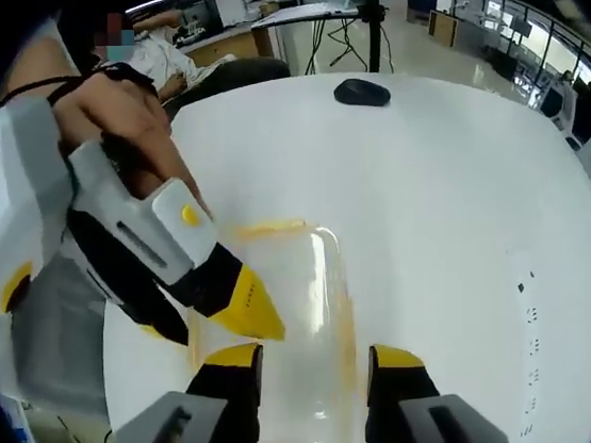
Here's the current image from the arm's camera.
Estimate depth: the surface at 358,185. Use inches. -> 10.4 inches
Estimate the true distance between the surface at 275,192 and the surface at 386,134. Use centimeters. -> 18.9 centimeters
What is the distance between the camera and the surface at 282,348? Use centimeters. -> 19.0 centimeters
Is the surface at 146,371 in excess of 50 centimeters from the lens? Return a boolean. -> false
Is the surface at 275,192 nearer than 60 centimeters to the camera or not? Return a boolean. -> true
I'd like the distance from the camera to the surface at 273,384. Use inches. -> 6.8 inches
